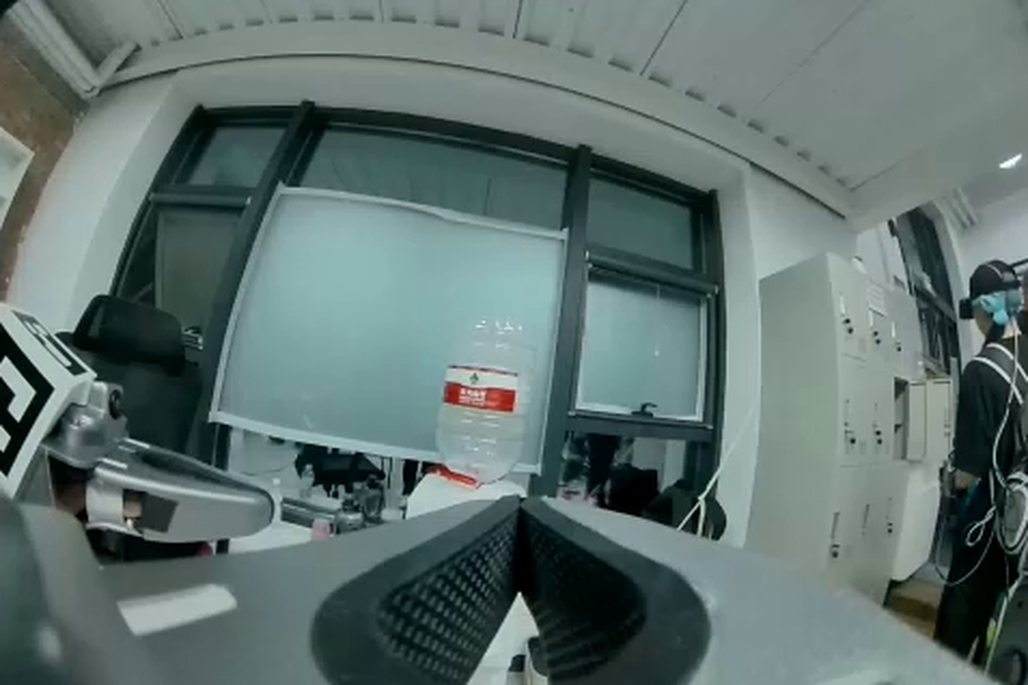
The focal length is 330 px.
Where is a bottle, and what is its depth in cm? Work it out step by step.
Position in the image: (481, 425)
Edges: (475, 480), (493, 322)
Size in the image = √((493 - 475)² + (480 - 322)²) = 159 px
Physical size ≈ 39.5 cm
Distance = focal length · physical size / size in the image = 330 · 39.5 / 159 = 82.0 cm
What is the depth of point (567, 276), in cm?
152.6
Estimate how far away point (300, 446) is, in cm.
132.8
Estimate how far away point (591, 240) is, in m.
1.724
